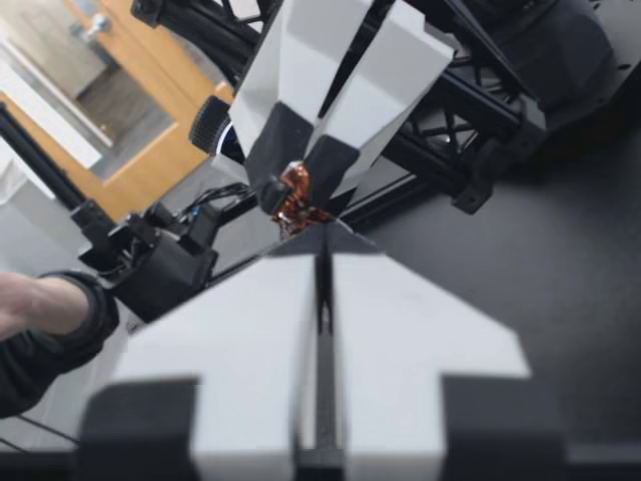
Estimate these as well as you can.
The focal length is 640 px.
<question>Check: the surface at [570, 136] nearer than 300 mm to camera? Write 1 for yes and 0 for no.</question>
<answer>0</answer>
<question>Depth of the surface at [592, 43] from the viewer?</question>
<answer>538 mm</answer>
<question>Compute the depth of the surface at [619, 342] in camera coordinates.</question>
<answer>379 mm</answer>
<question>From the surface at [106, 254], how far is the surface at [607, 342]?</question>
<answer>593 mm</answer>
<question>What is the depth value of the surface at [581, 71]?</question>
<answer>538 mm</answer>
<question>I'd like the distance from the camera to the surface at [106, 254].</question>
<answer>785 mm</answer>
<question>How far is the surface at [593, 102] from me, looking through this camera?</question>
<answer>535 mm</answer>
